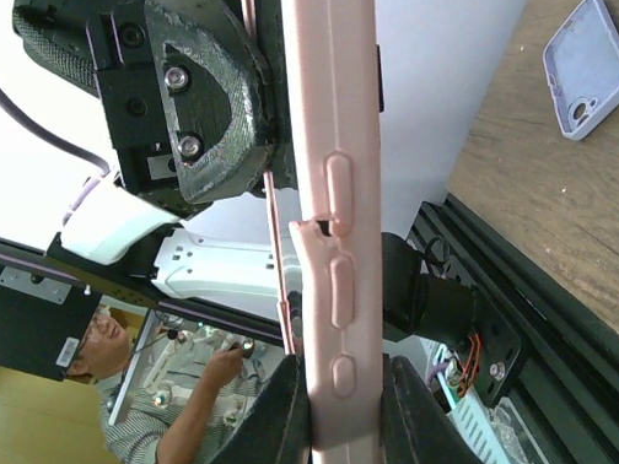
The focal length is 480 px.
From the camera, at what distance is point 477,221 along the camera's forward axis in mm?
553

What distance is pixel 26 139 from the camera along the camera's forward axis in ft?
2.38

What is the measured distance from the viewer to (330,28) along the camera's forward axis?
0.06 metres

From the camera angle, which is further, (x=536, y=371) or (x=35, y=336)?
(x=35, y=336)

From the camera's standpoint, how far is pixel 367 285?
0.07m

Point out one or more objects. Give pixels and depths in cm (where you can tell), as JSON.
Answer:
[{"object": "lilac case", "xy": [587, 66], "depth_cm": 41.7}, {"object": "thin pink lip", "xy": [275, 233]}]

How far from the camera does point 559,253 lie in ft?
1.27

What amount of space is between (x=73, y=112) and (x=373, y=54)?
74.9cm

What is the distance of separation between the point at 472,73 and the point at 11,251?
0.76 metres

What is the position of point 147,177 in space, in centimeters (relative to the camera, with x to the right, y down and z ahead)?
(-6.0, -2.0, 18.1)

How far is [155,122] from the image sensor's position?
0.17 m

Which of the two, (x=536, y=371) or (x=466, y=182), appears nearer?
(x=536, y=371)

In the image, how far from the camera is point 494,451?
1.275ft

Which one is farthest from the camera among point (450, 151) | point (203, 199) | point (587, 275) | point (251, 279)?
point (450, 151)

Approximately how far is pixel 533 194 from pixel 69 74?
400mm

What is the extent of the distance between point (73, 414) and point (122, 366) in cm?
198.5

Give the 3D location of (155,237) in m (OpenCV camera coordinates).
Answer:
(-0.158, 0.005, 0.504)

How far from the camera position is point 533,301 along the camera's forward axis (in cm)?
40.3
